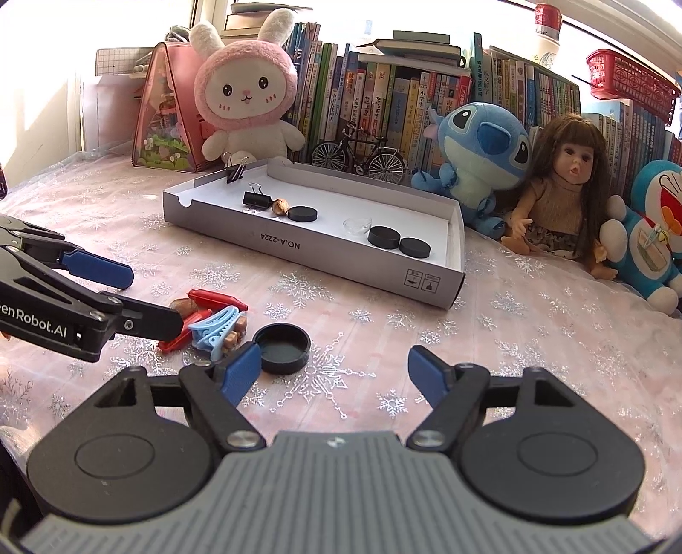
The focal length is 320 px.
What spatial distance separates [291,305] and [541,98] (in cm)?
58.5

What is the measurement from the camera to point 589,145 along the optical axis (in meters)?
0.316

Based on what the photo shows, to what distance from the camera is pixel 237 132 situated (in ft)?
1.532

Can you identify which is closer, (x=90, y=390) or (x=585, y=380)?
(x=90, y=390)

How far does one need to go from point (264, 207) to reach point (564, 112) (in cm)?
56.6

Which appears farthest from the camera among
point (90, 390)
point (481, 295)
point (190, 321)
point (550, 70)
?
point (550, 70)

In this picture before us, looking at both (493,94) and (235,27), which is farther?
(235,27)

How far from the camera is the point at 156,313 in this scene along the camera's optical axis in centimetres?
14.0

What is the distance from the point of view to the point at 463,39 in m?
0.436

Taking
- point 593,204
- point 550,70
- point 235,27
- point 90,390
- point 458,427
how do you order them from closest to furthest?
point 458,427 < point 90,390 < point 593,204 < point 550,70 < point 235,27

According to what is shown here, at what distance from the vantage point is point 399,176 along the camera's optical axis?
519 mm

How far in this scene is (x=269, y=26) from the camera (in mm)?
396

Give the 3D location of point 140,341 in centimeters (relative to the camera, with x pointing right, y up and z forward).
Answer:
(-12.5, -4.5, 17.1)

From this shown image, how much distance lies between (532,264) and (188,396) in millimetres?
403

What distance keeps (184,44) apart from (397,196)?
47.3 cm

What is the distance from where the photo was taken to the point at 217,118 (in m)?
0.437

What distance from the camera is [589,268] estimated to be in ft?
1.203

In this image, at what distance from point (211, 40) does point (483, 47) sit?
18.77 inches

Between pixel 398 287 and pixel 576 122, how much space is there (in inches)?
14.56

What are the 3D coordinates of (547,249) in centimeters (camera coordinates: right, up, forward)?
(31.0, 3.2, 39.4)

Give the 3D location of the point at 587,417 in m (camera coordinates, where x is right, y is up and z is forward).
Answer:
(0.058, -0.034, 0.051)

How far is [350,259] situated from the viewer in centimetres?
25.4
